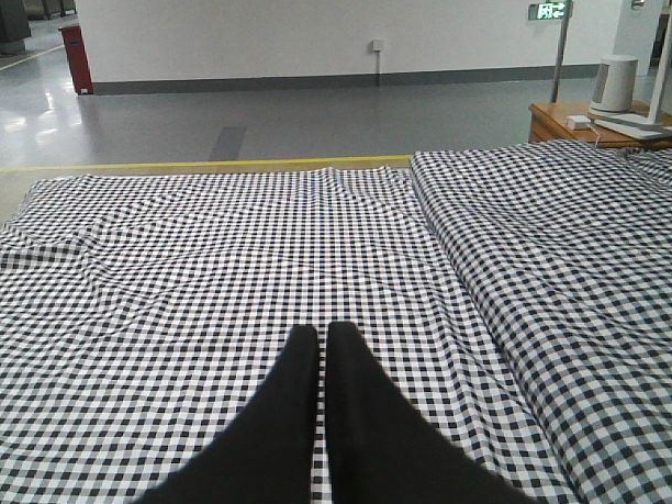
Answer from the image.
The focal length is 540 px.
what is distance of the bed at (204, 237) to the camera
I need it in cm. It's 114.8 cm away.
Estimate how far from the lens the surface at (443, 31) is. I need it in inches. Looks like 179.7 in.
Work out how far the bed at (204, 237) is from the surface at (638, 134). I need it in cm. Around 132.4 cm.
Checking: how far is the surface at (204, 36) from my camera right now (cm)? The depth is 451.1 cm.
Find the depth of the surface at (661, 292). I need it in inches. Its depth is about 31.0 in.
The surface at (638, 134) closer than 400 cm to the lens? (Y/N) Y
